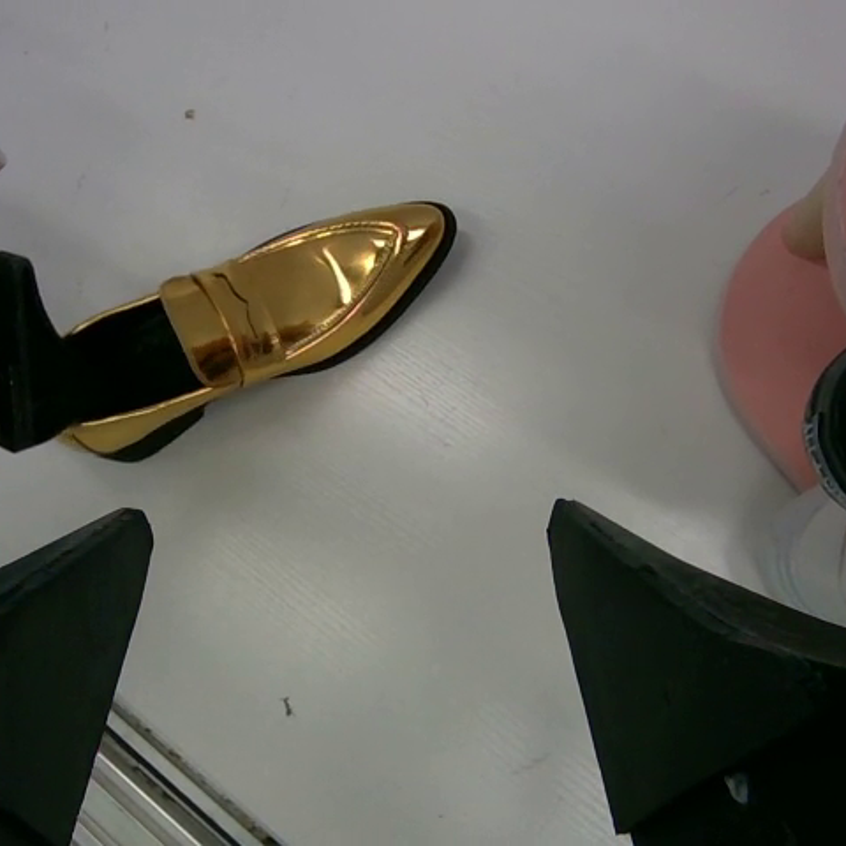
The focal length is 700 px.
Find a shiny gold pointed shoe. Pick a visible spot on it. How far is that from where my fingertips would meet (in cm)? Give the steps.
Where the fingertips would meet: at (347, 518), depth ≈ 14.9 cm
Shiny gold pointed shoe: at (288, 309), depth ≈ 42.1 cm
Forward = object depth − fingertip depth = 42.1 − 14.9 = 27.2 cm
Right of the fingertips ≈ -4.5 cm
Down from the fingertips ≈ -9.1 cm
Total distance = √(forward² + right² + down²) = √(27.2² + (-4.5)² + (-9.1)²) = 29.0 cm
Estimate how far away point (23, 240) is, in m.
0.542
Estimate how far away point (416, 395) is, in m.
0.451
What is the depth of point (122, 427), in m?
0.418
